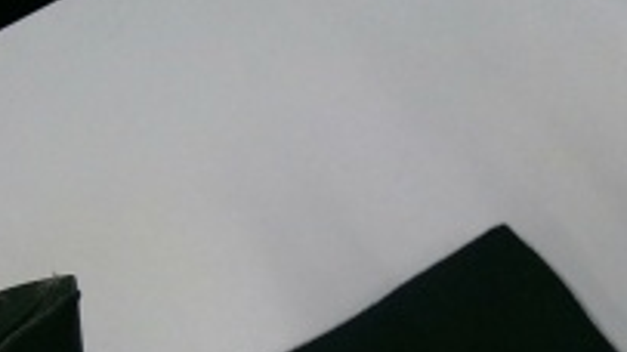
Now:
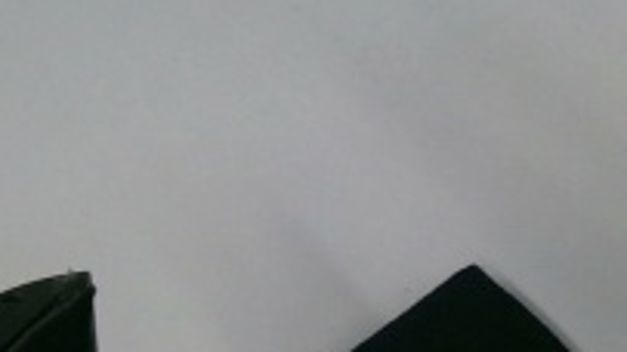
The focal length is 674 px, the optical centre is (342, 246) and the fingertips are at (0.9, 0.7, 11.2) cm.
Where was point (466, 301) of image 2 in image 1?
[494, 258]
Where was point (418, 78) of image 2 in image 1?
[462, 83]
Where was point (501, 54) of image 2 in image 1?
[532, 68]
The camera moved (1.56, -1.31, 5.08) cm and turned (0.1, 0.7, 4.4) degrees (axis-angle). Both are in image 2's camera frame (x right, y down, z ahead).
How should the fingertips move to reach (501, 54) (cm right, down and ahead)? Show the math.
In image 1: (532, 68)
Lens distortion: small, but the point shifts too little to triangulate reliably
Estimated depth ≈ 19.0 cm
Right of the camera = (x - centre x) · depth / focal length = (501 - 342) · 19.0 / 674 = 4.5 cm
Down from the camera = (y - centre y) · depth / focal length = (54 - 246) · 19.0 / 674 = -5.4 cm
From the fingertips = (right, down, depth) - fingertips = (4.5, -5.4, 19.0) - (0.9, 0.7, 11.2) = (3.6, -6.1, 7.8) cm
If I closed now, would that point be between the fingertips? no
